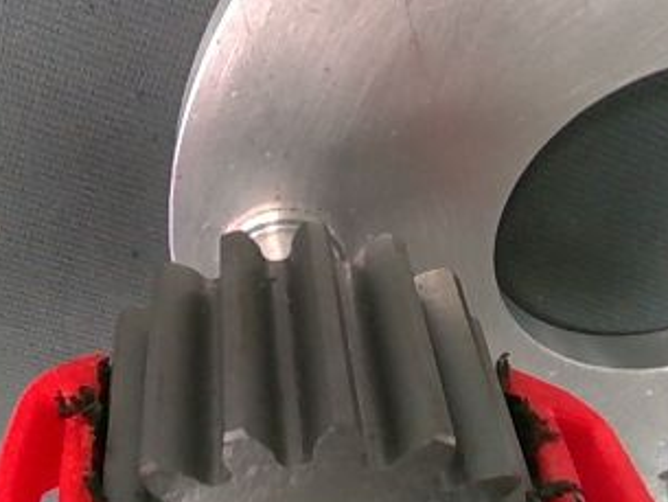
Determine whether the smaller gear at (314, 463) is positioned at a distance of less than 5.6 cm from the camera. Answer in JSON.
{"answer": false}
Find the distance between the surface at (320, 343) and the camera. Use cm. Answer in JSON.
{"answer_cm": 7.8}
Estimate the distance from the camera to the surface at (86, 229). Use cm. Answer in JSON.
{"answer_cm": 12.1}
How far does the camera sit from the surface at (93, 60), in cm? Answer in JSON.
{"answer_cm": 10.6}
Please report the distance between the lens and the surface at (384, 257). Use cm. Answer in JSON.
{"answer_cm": 8.9}
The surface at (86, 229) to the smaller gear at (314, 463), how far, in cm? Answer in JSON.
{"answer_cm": 6.2}
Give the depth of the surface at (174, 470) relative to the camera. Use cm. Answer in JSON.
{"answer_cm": 7.3}
